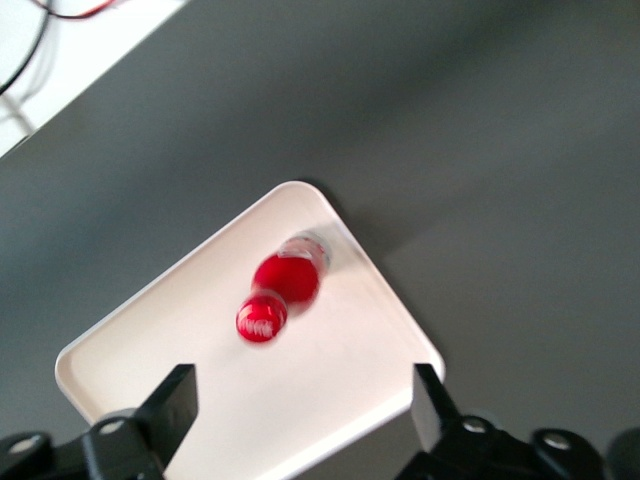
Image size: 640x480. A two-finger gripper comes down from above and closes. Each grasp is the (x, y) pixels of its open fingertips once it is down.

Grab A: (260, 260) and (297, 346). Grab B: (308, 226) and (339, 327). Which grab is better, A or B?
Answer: A

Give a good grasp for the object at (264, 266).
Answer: [[255, 255], [308, 343]]

